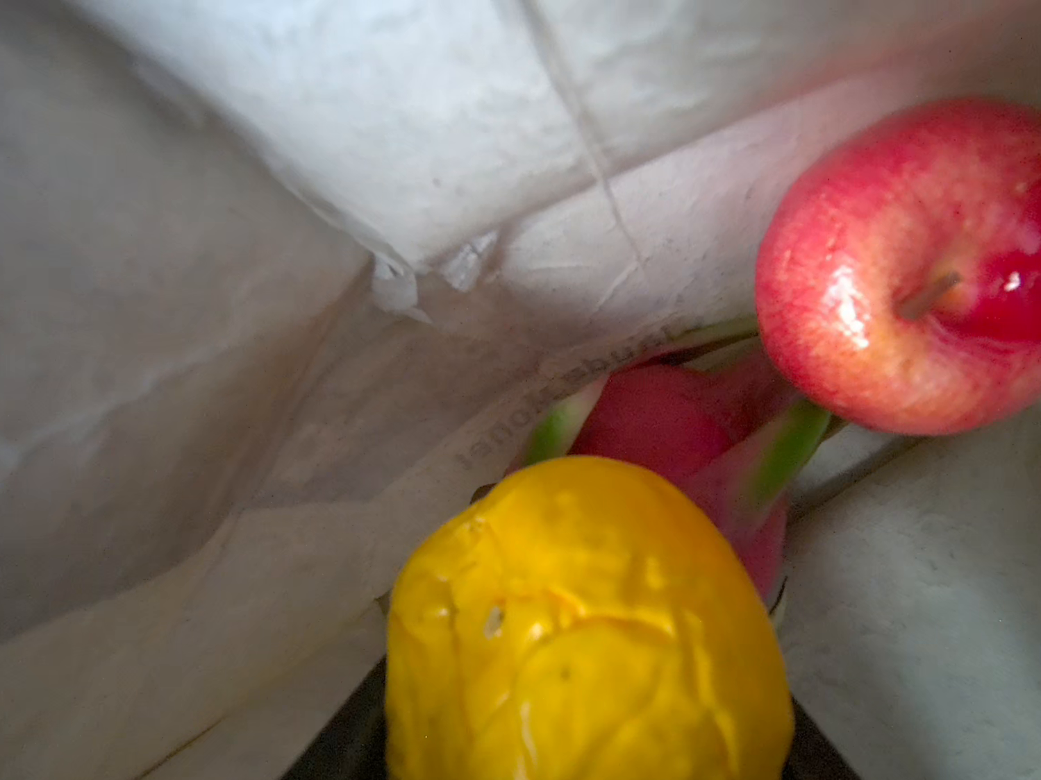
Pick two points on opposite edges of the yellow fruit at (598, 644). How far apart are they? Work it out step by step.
True size: about 5.7 cm
Endpoints: (387, 644), (777, 644)
Size in pixels = 777 - 387 = 390 px
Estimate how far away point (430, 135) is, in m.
0.061
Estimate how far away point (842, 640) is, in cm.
14.9
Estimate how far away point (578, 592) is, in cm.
6.2
